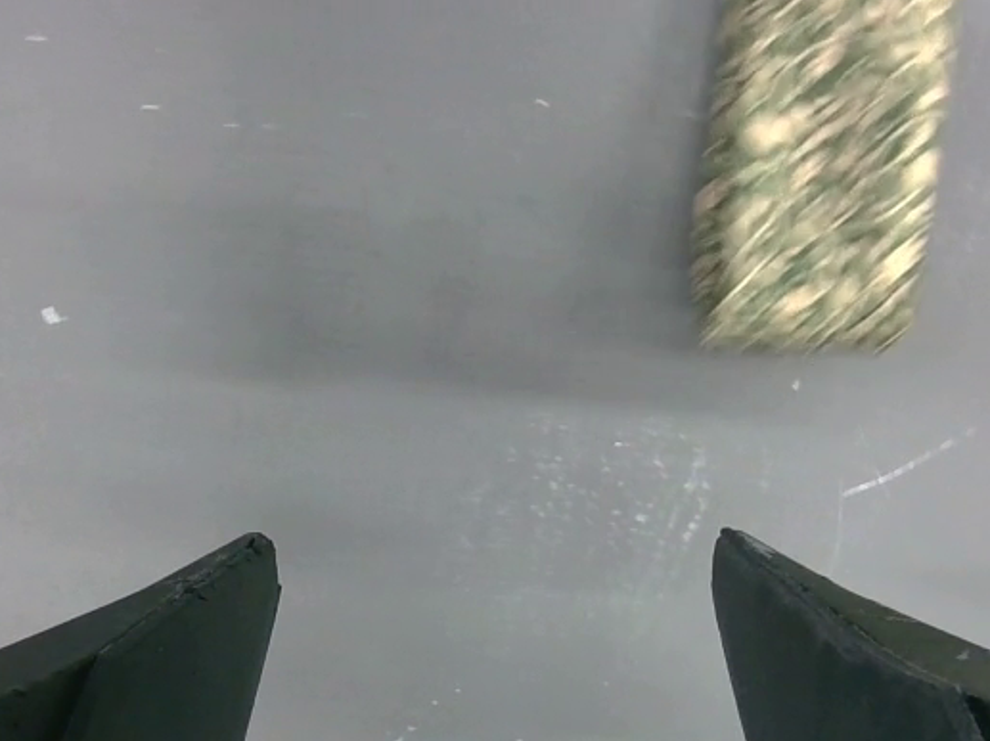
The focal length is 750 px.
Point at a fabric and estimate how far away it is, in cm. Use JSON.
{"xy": [832, 85], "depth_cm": 14.2}
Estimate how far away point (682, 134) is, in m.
0.158
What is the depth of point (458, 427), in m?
0.190
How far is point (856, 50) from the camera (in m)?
0.141
